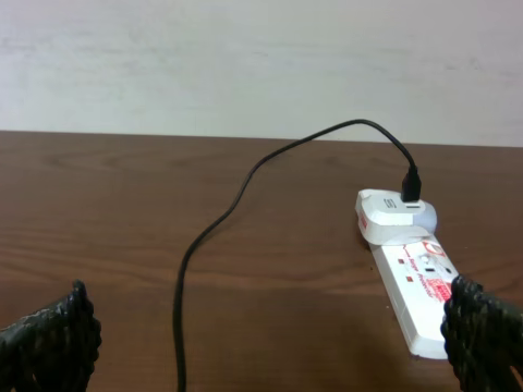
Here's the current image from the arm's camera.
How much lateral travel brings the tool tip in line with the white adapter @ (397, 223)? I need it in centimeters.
12.4 centimetres right
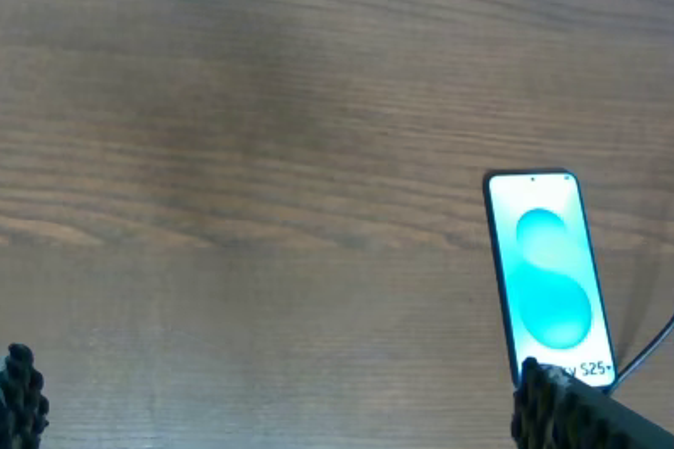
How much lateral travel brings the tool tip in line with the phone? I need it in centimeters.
19.0 centimetres right
